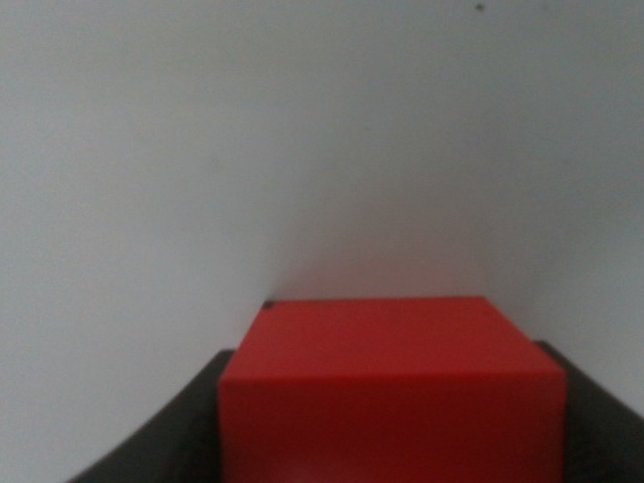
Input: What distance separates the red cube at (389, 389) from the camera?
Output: 9.3 cm
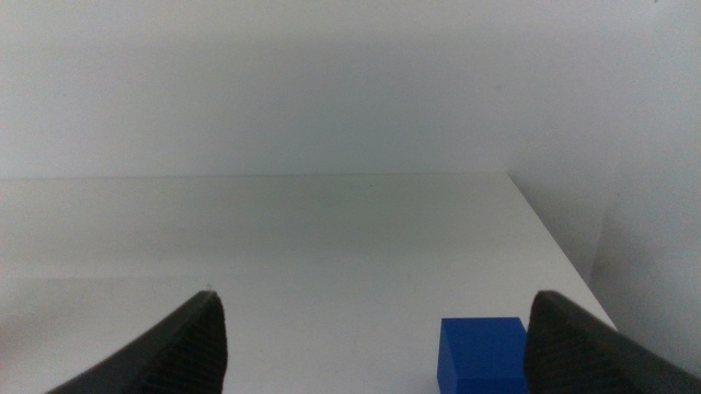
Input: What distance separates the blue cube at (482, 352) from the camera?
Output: 28.1 cm
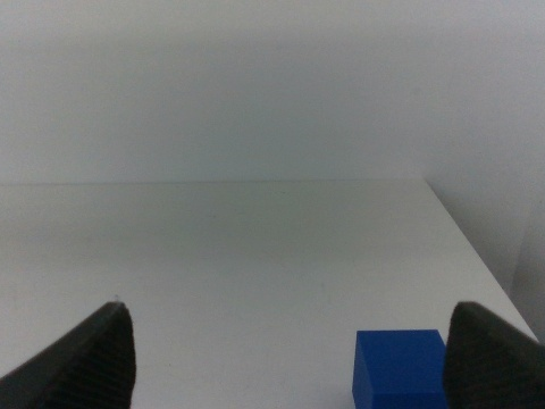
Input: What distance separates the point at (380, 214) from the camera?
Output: 58.3 cm
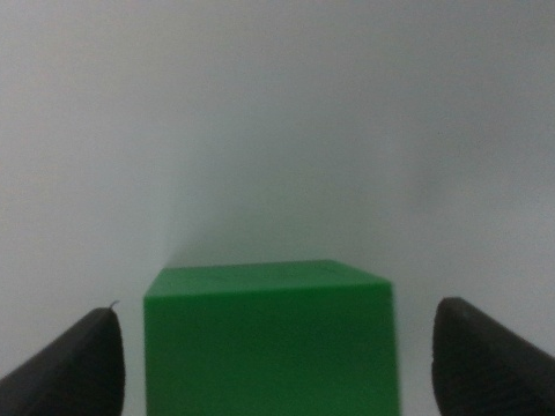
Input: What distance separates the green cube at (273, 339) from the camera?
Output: 11.1 cm
